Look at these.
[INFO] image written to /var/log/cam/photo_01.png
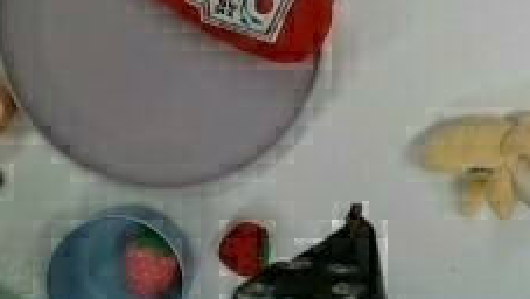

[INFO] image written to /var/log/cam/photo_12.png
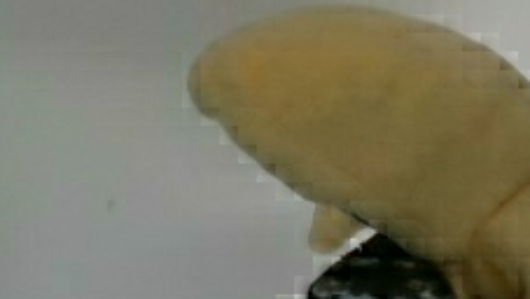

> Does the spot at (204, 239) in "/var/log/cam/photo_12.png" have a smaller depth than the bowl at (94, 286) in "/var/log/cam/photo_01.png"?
yes
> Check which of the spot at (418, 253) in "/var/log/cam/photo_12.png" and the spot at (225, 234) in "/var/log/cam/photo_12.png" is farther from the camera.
the spot at (225, 234) in "/var/log/cam/photo_12.png"
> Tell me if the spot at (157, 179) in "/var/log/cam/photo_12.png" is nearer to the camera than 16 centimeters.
no
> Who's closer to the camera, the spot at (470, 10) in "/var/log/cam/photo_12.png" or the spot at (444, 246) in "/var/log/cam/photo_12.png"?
the spot at (444, 246) in "/var/log/cam/photo_12.png"
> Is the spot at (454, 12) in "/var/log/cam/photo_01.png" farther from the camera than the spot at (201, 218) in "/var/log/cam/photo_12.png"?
yes
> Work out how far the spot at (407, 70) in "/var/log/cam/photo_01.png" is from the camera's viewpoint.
approximately 57.0 centimeters
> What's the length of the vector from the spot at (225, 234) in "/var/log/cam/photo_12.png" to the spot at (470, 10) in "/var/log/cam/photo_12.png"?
approximately 12.2 centimeters
